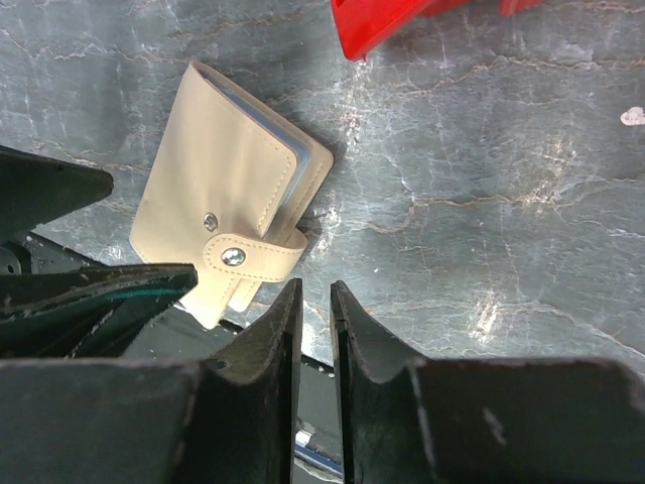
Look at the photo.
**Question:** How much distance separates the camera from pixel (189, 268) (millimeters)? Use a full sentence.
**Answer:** The z-distance from the camera to pixel (189, 268) is 169 mm.

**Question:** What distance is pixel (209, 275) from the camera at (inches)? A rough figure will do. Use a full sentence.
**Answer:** Looking through the camera, pixel (209, 275) is about 7 in away.

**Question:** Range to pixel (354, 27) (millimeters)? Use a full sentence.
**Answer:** The distance between the lens and pixel (354, 27) is 118 mm.

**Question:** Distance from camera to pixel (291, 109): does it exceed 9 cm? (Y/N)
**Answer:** Y

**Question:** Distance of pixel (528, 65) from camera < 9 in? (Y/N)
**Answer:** Y

